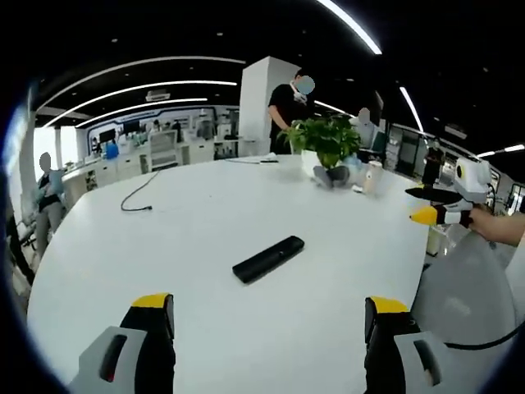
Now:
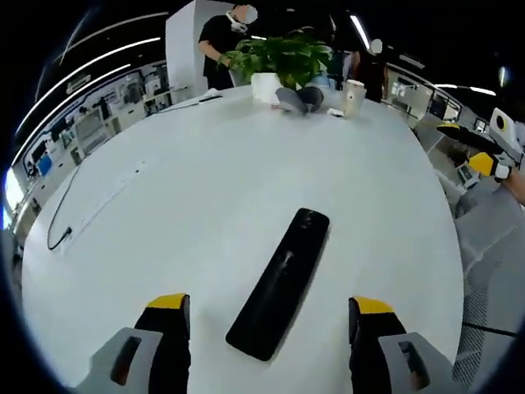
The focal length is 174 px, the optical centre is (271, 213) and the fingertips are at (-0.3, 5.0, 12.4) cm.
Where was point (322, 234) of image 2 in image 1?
[296, 249]
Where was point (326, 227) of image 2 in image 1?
[300, 247]
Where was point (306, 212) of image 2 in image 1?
[293, 237]
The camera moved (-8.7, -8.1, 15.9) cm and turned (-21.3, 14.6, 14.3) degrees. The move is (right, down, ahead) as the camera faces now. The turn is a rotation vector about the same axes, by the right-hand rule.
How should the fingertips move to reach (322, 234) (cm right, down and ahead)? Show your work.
In image 1: (296, 249)
Lens distortion: small
Corrected for the turn = (296, 249) rotated by (21.3, -14.6, -14.3) degrees = (251, 182)
Parallax in x = 251 - 322 = -71 px
Pixels from centre = 251 - 271 = -20 px
Depth = (focal length * move right - pixels from centre * move ahead) / parallax = (174 * (-8.7) - (-20) * 15.9) / (-71) = (-1513.8 - (-318)) / (-71) = -1195.8 / (-71) = 16.8 cm
Right of the camera ≈ 5.1 cm
Down from the camera ≈ 2.1 cm
From the fingertips = (right, down, depth) - fingertips = (5.1, 2.1, 16.8) - (-0.3, 5.0, 12.4) = (5.4, -2.9, 4.4) cm
Between the fingers? no
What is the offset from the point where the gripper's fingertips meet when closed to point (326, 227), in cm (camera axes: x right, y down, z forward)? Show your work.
In image 1: (300, 247)
Lens distortion: small
Corrected for the turn = (300, 247) rotated by (21.3, -14.6, -14.3) degrees = (255, 179)
Parallax in x = 255 - 326 = -71 px
Pixels from centre = 255 - 271 = -16 px
Depth = (focal length * move right - pixels from centre * move ahead) / parallax = (174 * (-8.7) - (-16) * 15.9) / (-71) = (-1513.8 - (-254.4)) / (-71) = -1259.4 / (-71) = 17.7 cm
Right of the camera ≈ 5.7 cm
Down from the camera ≈ 1.6 cm
From the fingertips = (right, down, depth) - fingertips = (5.7, 1.6, 17.7) - (-0.3, 5.0, 12.4) = (6.0, -3.4, 5.3) cm
Between the fingers? no
